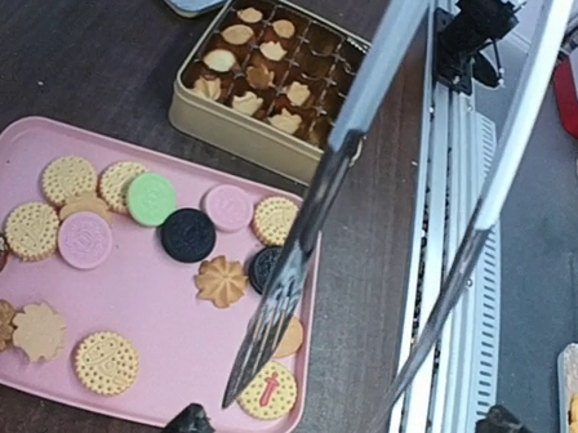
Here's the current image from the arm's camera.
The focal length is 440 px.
<question>To slide the pink tray at (139, 295) away from the centre of the photo, which side of it should you push on, left or right?</question>
<answer>right</answer>
<question>Would panning the wrist camera slightly left bring the pink tray at (139, 295) nearer the image centre?</question>
<answer>yes</answer>
